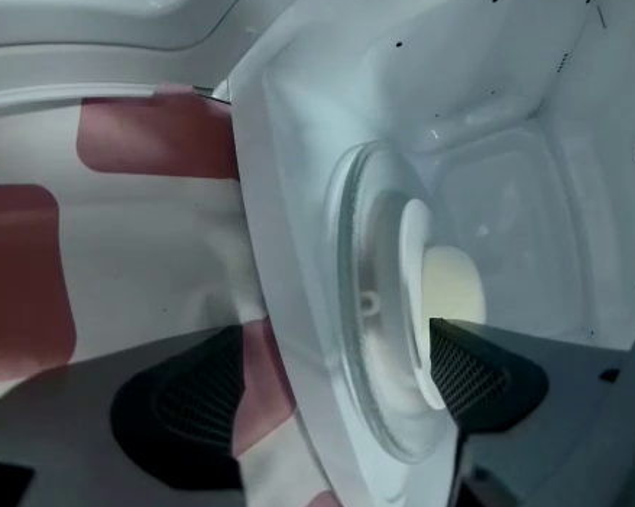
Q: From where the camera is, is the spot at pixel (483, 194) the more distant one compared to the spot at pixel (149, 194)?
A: Yep
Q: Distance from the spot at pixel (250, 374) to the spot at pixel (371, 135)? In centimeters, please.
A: About 17.8 centimetres
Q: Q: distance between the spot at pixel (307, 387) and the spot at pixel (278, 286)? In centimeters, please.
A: About 4.7 centimetres
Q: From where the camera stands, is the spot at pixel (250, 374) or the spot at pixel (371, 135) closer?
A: The spot at pixel (250, 374)
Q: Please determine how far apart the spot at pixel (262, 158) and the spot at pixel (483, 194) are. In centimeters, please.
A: About 26.9 centimetres
